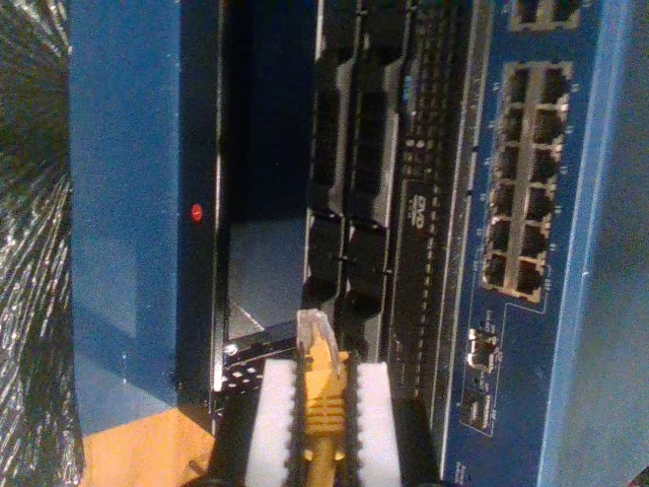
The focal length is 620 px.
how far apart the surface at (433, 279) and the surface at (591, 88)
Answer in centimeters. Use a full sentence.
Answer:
distance from the surface at (433, 279) to the surface at (591, 88) is roughly 9.2 cm
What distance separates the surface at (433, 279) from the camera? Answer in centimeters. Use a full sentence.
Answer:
From the viewpoint of this photo, the surface at (433, 279) is 25.4 cm away.
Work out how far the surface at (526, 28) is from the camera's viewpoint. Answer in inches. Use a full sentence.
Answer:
Measured from the camera, the surface at (526, 28) is 8.8 in away.
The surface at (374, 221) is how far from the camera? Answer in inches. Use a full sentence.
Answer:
The range from the camera to the surface at (374, 221) is 10.6 in.
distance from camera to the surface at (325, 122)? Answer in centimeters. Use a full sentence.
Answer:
The estimated depth of the surface at (325, 122) from the camera is 28.1 cm.
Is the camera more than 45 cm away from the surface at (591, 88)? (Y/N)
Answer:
N
